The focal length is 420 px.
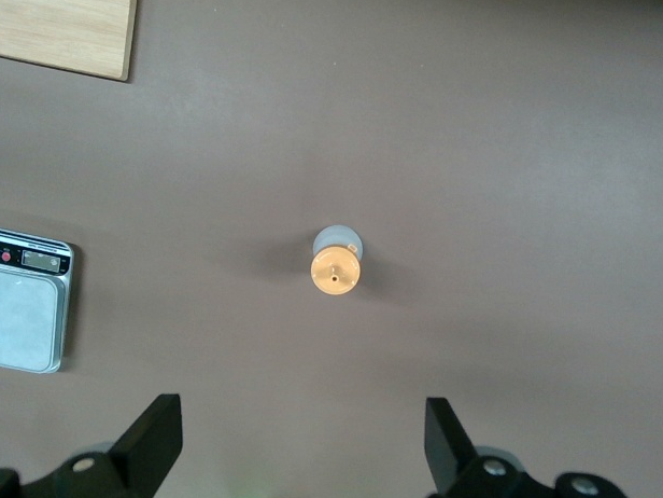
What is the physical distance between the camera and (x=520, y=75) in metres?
0.562

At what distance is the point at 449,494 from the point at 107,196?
632 millimetres

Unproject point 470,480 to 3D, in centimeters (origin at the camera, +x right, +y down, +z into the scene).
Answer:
(3.4, 5.6, 9.9)

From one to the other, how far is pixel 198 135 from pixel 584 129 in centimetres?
53.7

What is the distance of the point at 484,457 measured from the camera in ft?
0.356

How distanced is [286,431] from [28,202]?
517 millimetres

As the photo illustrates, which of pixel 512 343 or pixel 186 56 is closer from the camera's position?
pixel 186 56

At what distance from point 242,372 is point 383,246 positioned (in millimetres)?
288

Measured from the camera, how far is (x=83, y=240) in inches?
24.12

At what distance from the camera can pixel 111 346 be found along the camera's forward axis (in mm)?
636

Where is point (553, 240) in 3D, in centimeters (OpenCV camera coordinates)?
(31.9, -1.1, 59.3)

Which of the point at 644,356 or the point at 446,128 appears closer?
the point at 446,128

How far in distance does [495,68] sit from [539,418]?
0.521m

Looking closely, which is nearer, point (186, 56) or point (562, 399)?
point (186, 56)

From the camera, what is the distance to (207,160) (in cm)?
59.0

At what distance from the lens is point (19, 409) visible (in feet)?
2.149

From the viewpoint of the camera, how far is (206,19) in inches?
22.18

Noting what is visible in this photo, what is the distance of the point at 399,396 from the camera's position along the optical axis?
63.4 cm

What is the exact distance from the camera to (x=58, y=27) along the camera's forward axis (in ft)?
1.829

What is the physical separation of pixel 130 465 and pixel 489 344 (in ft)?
1.931

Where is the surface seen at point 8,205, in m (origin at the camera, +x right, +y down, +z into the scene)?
(-0.474, -0.064, 0.608)
